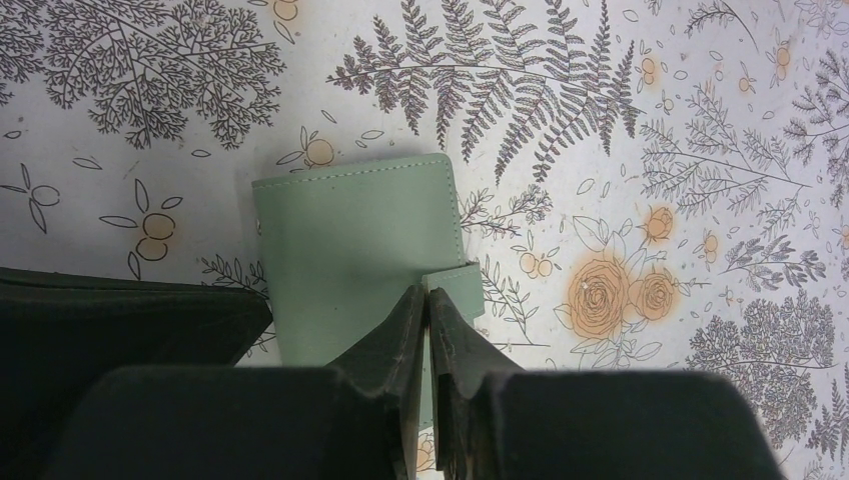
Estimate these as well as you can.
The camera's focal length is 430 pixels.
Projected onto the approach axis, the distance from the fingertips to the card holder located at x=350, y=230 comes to 19 mm.
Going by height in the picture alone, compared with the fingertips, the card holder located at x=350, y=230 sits higher.
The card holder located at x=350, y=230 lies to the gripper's left.
